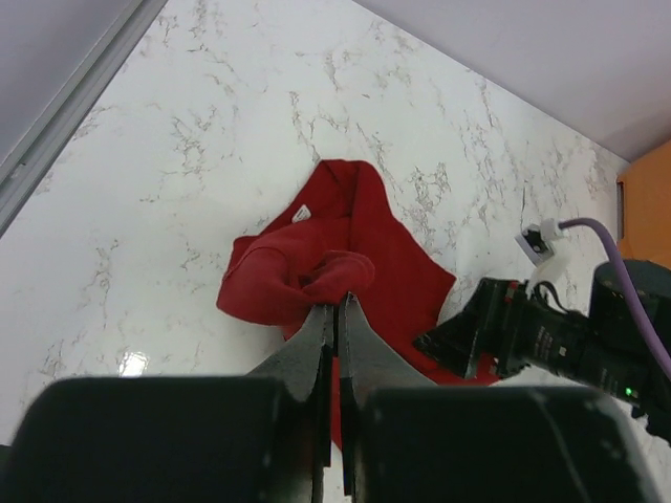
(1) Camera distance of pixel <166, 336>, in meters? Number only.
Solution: 0.405
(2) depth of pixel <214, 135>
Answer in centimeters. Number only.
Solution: 49.2
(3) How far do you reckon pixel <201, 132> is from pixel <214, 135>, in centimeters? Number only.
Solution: 1.5
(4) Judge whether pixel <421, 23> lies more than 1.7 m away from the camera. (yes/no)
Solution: No
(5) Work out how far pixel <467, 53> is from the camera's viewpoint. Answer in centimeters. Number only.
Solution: 69.1
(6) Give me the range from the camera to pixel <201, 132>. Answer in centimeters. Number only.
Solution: 48.7
